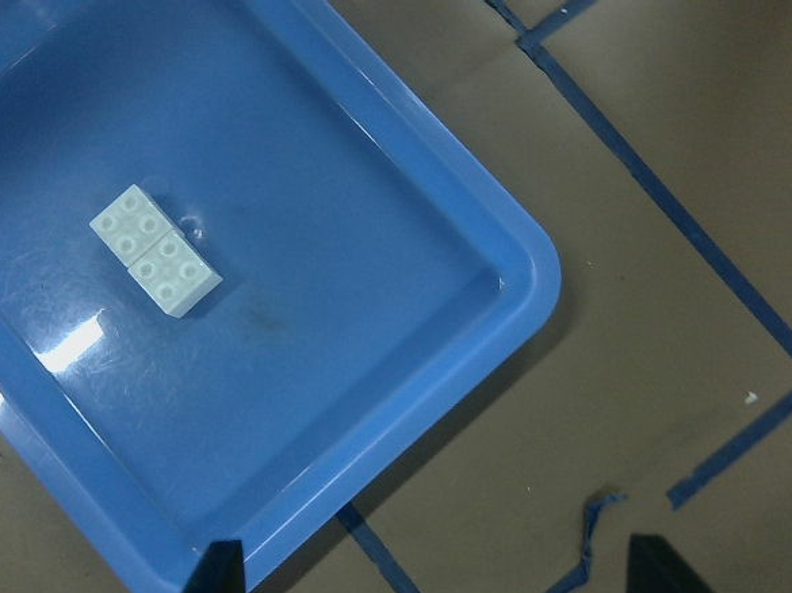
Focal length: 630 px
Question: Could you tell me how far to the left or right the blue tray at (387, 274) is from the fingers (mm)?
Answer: 12 mm left

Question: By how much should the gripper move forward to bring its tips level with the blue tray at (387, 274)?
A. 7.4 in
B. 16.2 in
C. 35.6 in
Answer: A

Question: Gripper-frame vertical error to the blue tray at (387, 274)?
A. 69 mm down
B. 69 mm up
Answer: B

